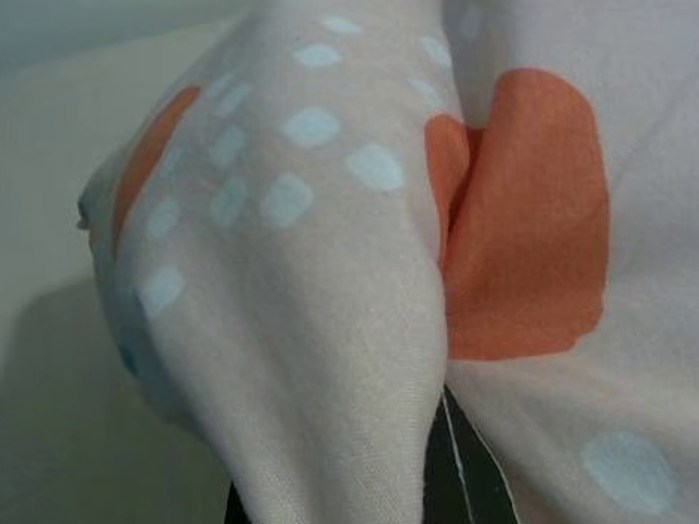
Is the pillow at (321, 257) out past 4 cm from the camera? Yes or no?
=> Yes.
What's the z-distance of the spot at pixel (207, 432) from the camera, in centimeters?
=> That's 6.8 cm.
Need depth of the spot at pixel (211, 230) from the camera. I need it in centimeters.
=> 8.8 cm from the camera.
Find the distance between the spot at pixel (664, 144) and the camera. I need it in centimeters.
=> Estimated at 10.4 cm.
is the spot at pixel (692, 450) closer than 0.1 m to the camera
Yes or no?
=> Yes.
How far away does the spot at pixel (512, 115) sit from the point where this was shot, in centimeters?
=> I'd estimate 10.5 cm.
